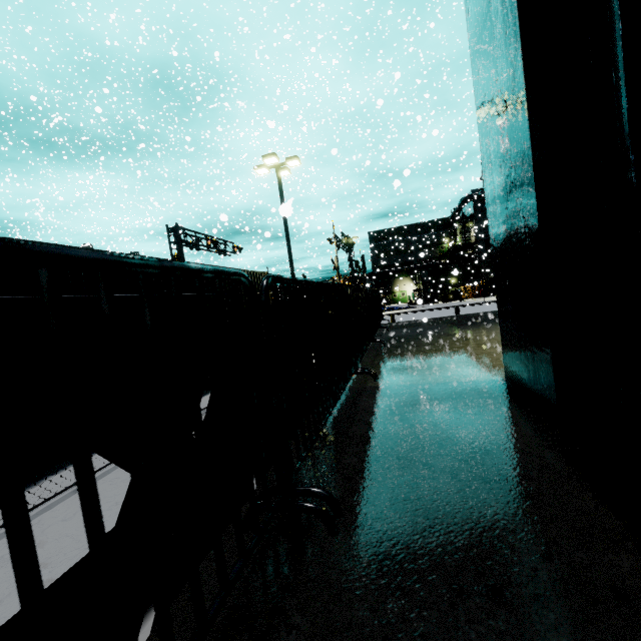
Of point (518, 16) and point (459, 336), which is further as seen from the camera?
point (459, 336)

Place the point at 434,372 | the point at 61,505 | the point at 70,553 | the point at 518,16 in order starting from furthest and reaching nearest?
the point at 61,505
the point at 70,553
the point at 434,372
the point at 518,16

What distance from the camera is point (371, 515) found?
1232mm

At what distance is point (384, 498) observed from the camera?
1.32 m

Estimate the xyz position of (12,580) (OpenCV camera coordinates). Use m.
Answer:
(-3.21, 2.71, 3.34)

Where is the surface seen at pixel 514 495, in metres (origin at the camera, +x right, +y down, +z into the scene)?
(0.75, 0.67, 1.23)

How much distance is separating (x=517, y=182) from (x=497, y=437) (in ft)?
4.72

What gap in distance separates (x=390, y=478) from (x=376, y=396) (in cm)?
122

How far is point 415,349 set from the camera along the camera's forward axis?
454 cm

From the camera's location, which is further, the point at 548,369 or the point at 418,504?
the point at 548,369

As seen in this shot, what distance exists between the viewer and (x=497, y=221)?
229 cm

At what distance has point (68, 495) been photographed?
16.4 feet

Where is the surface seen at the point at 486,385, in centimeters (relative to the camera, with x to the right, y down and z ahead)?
(133, 52, 256)

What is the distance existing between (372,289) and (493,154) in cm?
407

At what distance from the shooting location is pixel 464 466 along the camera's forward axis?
1.47 m

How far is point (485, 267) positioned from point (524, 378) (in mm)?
48982

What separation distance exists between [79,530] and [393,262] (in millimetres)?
63864

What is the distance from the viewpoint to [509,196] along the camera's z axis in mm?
2004

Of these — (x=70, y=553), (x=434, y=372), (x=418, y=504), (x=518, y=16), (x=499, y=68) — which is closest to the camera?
(x=418, y=504)

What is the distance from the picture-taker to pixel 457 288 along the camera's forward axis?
149 feet

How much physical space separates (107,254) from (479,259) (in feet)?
167

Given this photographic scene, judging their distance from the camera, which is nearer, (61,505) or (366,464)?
(366,464)

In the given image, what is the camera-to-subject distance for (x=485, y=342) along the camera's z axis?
4332mm
